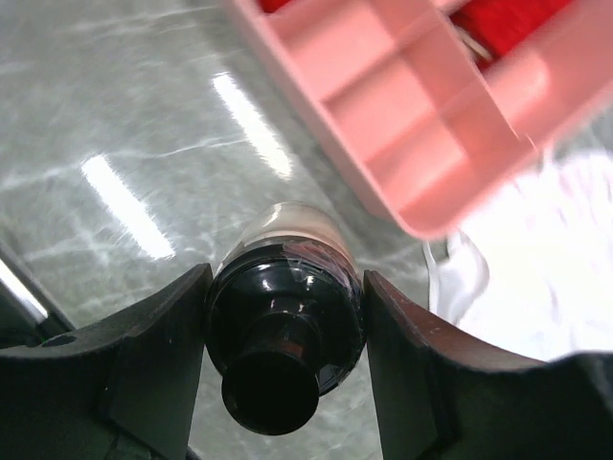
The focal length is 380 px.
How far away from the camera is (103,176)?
0.955ft

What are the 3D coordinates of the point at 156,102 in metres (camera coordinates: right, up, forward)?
(-0.117, 0.102, 0.293)

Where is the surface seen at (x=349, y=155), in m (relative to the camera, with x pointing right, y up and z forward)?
(0.028, 0.049, 0.240)

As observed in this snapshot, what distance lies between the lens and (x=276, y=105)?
1.014 ft

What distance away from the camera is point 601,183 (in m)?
0.36

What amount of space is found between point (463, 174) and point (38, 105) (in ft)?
1.11

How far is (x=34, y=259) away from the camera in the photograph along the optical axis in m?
0.29

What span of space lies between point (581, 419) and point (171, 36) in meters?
0.33

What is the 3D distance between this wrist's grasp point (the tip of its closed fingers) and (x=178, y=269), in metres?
0.19

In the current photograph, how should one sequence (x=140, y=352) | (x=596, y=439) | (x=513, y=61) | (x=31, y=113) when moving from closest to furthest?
1. (x=596, y=439)
2. (x=140, y=352)
3. (x=31, y=113)
4. (x=513, y=61)

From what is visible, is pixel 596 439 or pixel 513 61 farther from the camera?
pixel 513 61

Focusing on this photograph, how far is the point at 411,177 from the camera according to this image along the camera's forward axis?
0.33m

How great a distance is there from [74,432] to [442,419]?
0.06 m

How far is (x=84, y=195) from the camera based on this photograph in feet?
0.95

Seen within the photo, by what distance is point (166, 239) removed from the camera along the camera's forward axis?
0.996 feet

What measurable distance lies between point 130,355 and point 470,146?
32.6cm

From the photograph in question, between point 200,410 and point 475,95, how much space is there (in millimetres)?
340

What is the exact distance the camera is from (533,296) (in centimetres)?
34.0

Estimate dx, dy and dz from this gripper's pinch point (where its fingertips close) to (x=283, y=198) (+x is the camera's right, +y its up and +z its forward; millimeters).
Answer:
(-12, 46, 169)

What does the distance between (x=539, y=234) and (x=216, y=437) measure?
334 millimetres

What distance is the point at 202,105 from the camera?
29.9 centimetres

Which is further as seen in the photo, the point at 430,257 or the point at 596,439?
the point at 430,257

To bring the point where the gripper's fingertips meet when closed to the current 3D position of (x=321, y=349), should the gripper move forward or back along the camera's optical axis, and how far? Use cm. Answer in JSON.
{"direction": "back", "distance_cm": 3.2}

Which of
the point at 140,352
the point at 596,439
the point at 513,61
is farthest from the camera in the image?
the point at 513,61

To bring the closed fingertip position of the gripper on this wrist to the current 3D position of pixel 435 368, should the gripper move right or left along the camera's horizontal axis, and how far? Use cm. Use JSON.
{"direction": "right", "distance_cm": 3.0}

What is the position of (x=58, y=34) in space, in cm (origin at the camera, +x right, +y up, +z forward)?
(-18.4, 14.8, 27.6)
